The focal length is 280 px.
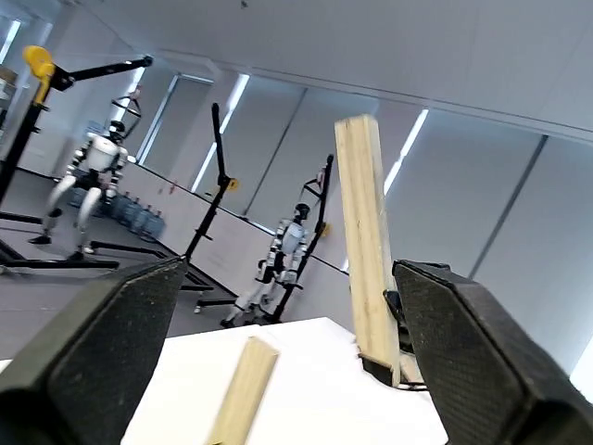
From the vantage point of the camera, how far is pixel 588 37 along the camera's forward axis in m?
1.302

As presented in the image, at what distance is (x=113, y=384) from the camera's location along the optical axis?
62mm

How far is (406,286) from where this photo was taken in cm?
9.0

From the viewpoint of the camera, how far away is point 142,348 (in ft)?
0.241

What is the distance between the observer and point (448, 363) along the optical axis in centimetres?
6.6

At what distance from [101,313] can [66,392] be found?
0.051ft

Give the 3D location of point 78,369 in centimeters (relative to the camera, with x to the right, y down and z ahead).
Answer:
(-4.0, 2.3, 5.1)

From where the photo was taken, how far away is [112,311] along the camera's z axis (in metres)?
0.062

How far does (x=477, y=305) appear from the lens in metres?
0.062

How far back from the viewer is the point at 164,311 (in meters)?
0.085

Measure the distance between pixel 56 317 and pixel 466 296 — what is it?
0.288 ft

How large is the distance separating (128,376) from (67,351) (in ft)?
0.072

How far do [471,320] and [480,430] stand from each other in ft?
0.072

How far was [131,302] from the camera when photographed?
2.69 inches

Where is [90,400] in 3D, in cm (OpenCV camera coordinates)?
(-4.0, 3.1, 5.5)

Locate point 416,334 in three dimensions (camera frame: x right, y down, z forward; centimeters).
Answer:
(3.5, 2.7, 8.3)
